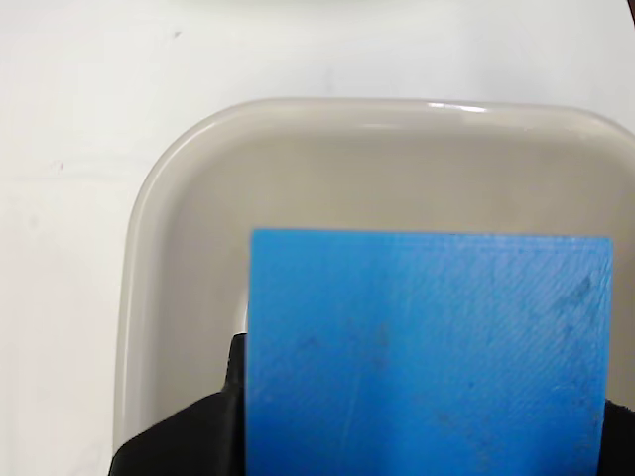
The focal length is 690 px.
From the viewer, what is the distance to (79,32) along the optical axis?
33.9 cm

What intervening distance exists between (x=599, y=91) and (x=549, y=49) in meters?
0.035

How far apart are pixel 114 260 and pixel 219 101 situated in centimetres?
9.2

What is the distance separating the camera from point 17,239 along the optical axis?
304 millimetres

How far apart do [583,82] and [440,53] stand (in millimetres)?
78

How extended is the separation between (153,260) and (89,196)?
4.37 inches

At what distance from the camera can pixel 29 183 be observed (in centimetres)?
31.3

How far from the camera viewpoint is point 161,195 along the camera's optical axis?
0.222m

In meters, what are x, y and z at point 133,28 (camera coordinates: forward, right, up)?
(0.338, -0.109, 0.115)

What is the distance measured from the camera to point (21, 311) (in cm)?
29.4

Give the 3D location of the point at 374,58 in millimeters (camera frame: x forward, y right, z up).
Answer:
(331, 19, 91)

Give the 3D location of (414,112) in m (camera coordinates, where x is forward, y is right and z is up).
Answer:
(0.225, 0.026, 0.043)

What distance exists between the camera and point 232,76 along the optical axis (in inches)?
12.92

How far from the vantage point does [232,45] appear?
0.334 meters

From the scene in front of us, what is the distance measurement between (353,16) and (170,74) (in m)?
0.099

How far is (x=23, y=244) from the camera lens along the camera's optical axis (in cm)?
30.4

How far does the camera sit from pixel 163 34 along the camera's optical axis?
33.6cm

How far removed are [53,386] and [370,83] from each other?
210 millimetres
